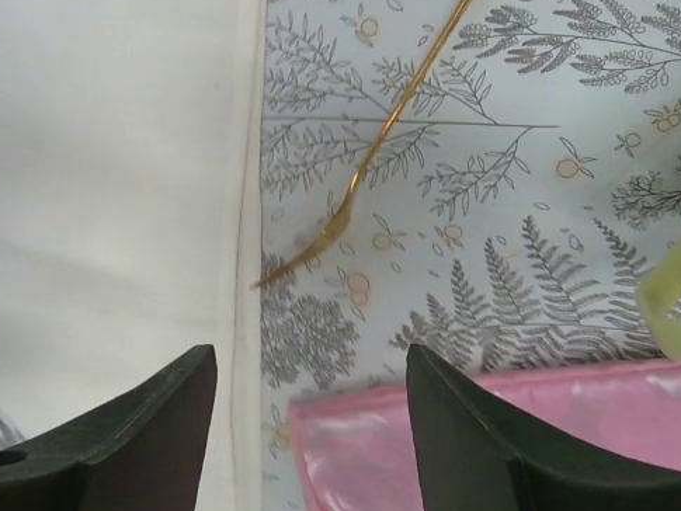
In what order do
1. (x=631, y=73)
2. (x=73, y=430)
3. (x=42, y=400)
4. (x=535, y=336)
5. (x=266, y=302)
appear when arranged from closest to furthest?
(x=73, y=430)
(x=631, y=73)
(x=535, y=336)
(x=266, y=302)
(x=42, y=400)

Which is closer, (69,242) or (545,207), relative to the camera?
(545,207)

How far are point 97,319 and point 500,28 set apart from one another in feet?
0.836

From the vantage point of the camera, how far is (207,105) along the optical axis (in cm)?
27.2

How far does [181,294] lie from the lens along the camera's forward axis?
295 millimetres

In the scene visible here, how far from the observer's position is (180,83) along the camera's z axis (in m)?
0.272

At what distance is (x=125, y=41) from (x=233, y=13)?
58mm

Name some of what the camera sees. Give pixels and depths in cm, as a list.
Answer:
- floral cloth (455, 177): 25.8 cm

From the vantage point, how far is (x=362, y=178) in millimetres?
266

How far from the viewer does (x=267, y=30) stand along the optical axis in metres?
0.260

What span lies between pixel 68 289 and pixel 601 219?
280mm

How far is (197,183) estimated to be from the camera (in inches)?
11.04

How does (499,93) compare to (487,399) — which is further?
(499,93)

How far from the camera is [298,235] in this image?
0.910 feet

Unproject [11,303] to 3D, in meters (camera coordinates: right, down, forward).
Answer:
(-0.196, 0.029, 0.317)

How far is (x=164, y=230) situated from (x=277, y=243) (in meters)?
0.062

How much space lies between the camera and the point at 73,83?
0.924 ft

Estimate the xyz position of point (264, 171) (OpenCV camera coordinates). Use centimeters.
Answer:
(-3.8, -4.1, 27.4)
